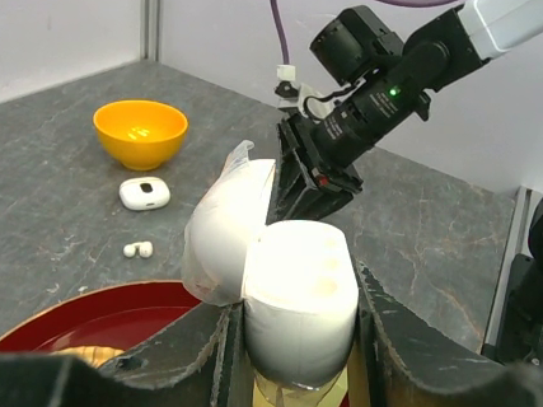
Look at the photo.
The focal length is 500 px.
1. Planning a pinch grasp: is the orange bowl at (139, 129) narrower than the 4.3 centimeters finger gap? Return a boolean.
false
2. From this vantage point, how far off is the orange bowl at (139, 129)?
about 65.1 centimeters
